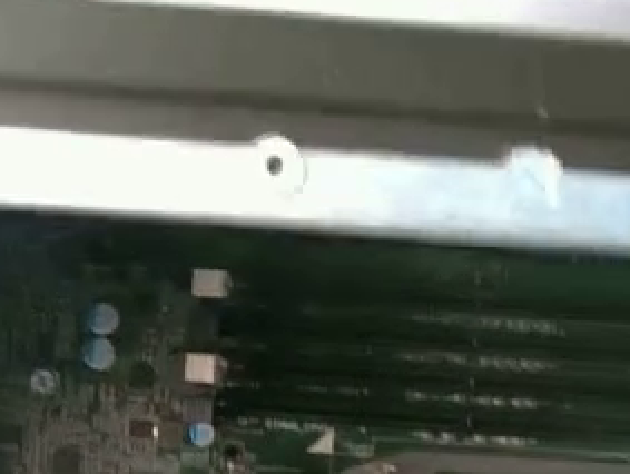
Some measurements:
From the camera's point of view, which is nearer: the spot at pixel (328, 359) or the spot at pixel (268, 136)?

spot at pixel (268, 136)

From the camera's point of view, which is nearer: the spot at pixel (263, 214) or the spot at pixel (315, 314)?

spot at pixel (263, 214)

From the camera's point of view, which is nearer: the spot at pixel (245, 143) or the spot at pixel (562, 312)?

spot at pixel (245, 143)

How much is the distance from the spot at pixel (263, 214) to the spot at pixel (562, 312), in metres?

0.17

Say the depth of the spot at pixel (432, 47). Give it in metres.

0.08

Please estimate how far the spot at pixel (315, 314) lies from the spot at pixel (245, 143). Give it in metres.

0.16

